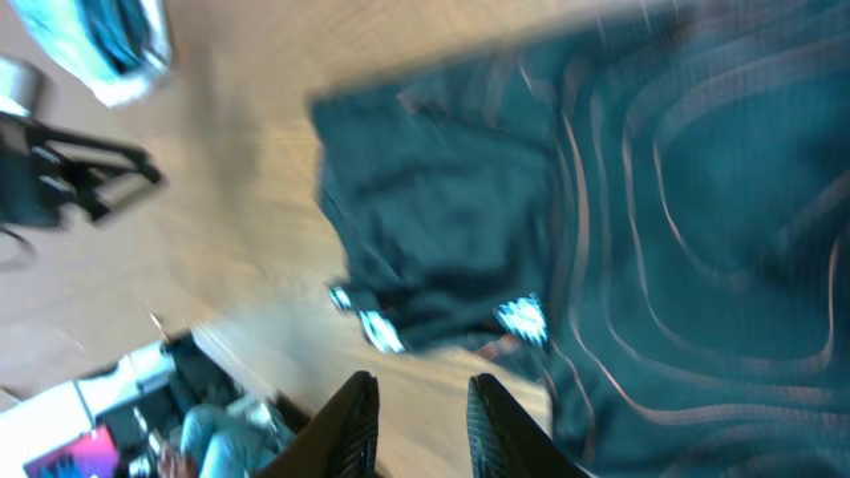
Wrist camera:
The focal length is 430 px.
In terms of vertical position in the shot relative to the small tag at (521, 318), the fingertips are further down.
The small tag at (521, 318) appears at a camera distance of 24.1 cm.
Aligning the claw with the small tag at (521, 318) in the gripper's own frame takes 5.5 cm right and 7.0 cm down.
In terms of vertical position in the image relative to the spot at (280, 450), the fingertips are further up.
